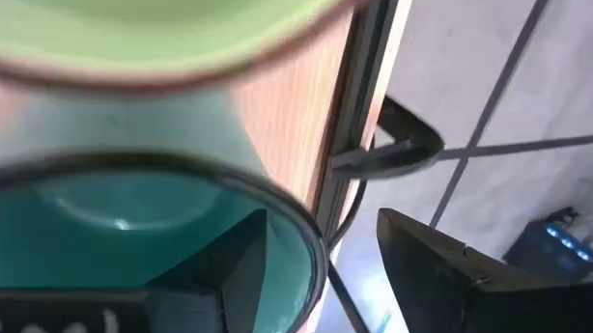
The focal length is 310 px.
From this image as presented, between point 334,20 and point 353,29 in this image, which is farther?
point 353,29

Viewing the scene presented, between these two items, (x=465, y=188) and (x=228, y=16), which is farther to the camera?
(x=465, y=188)

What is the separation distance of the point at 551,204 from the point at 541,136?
0.887m

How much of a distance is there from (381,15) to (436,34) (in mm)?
1158

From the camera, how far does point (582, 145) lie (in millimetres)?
2057

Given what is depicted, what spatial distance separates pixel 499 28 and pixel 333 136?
4.631 feet

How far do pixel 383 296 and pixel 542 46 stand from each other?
5.699 ft

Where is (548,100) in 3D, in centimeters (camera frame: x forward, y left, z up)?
(165.5, -132.7, 34.6)

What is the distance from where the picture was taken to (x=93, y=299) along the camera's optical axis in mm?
35

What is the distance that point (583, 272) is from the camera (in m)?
2.159

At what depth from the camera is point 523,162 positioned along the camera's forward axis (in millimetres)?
1909

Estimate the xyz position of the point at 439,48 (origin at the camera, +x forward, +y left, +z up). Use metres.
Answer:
(1.221, -0.559, 0.459)

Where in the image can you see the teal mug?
(127, 222)

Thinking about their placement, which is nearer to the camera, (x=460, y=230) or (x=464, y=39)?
(x=464, y=39)

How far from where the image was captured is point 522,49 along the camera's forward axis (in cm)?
138.0

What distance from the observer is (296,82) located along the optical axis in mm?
160

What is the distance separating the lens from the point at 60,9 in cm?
11.1

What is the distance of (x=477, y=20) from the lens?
120.8 centimetres
